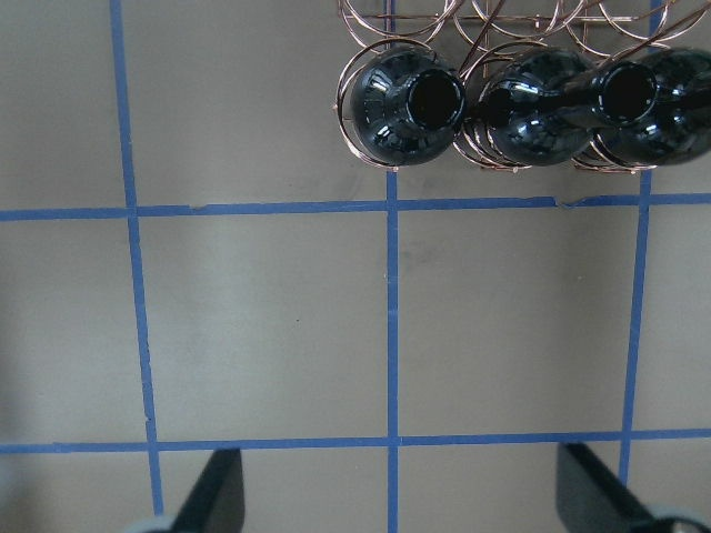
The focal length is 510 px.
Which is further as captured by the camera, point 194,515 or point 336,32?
point 336,32

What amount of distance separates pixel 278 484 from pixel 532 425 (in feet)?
0.873

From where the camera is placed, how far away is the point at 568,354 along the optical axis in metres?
0.504

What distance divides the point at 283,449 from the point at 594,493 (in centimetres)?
44.3

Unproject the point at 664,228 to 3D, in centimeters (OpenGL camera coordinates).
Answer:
(28.5, 3.3, -48.2)

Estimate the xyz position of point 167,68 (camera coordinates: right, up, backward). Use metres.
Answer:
(-0.174, 0.174, -0.457)

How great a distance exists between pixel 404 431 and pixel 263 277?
0.210 m

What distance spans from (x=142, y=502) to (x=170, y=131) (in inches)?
14.91

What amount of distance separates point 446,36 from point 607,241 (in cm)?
24.1

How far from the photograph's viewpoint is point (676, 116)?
29.8cm

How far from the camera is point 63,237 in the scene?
48.4 centimetres

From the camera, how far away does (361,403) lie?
513 mm

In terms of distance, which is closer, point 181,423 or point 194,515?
point 194,515

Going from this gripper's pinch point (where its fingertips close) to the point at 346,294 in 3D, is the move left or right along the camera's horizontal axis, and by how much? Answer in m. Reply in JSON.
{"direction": "left", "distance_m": 0.026}

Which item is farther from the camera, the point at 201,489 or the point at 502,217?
the point at 502,217

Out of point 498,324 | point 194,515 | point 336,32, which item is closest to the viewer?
point 194,515

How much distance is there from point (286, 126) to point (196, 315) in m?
0.201

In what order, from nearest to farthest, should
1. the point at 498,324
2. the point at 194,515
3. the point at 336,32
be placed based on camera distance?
the point at 194,515 < the point at 336,32 < the point at 498,324

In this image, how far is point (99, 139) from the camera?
18.43 inches

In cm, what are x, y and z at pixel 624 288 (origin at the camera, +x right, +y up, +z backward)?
(25.2, -2.4, -49.2)

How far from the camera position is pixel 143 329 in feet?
1.639

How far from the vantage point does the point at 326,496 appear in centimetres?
53.0

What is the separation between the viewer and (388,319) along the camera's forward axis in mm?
498

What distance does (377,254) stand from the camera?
1.596 ft

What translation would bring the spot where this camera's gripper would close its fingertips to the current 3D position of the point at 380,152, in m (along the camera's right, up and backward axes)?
(0.001, 0.132, -0.177)

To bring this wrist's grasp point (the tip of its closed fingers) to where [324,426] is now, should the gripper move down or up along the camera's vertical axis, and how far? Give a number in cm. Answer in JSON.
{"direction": "down", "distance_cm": 10.5}

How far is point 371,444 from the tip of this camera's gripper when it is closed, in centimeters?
38.1
